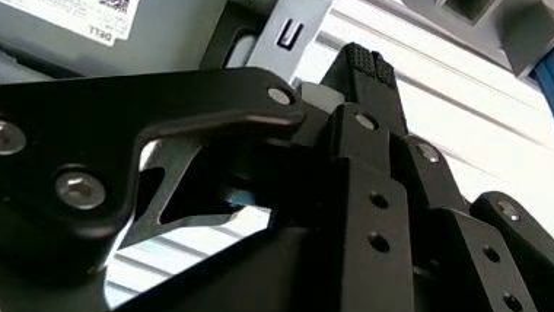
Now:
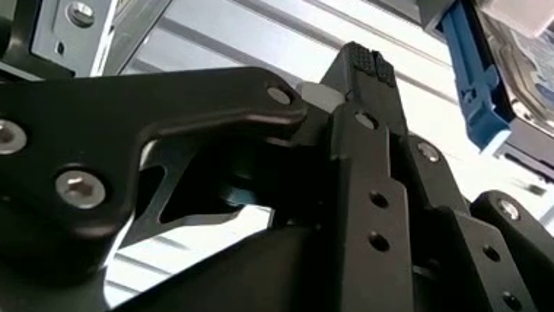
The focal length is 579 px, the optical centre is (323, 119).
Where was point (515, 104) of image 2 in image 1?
out of view
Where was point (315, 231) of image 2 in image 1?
on the gripper
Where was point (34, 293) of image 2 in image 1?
on the gripper
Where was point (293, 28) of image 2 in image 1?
hidden
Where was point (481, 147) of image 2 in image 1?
out of view
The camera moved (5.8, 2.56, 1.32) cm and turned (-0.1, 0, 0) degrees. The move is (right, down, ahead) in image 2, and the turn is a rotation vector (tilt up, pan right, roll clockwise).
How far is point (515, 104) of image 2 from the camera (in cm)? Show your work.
Match in image 1: out of view, so can't triangulate
Estimated depth ~ 23.3 cm
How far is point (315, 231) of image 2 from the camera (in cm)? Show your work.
Match in image 1: it moves with the camera, so can't triangulate
Estimated depth ~ 9.3 cm
